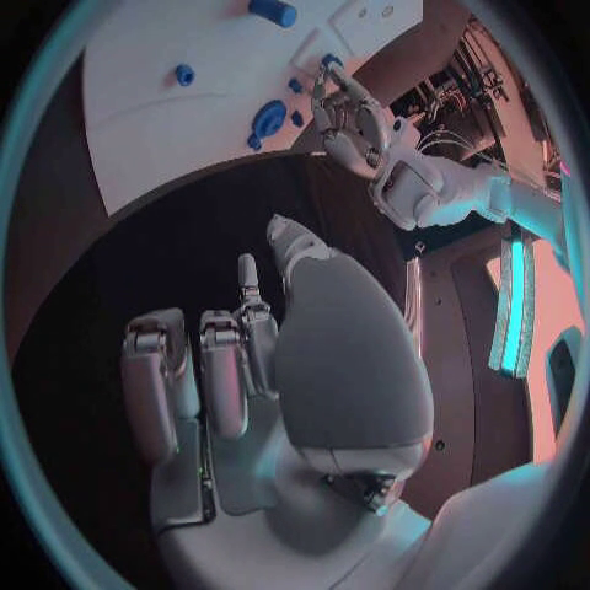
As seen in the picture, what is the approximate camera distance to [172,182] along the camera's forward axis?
0.180 m

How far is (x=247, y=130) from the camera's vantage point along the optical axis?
0.681 ft

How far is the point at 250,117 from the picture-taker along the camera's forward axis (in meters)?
0.184

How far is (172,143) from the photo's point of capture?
0.128 m

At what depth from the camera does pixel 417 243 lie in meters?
2.294

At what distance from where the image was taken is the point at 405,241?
232.2 centimetres

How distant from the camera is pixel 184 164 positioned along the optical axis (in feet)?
0.565

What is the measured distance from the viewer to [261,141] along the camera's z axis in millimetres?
262

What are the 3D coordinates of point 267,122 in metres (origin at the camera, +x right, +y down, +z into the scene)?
(-0.035, -0.210, 0.199)

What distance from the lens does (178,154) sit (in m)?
0.149

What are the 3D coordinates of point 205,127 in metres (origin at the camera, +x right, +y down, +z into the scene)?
(-0.103, -0.164, 0.147)
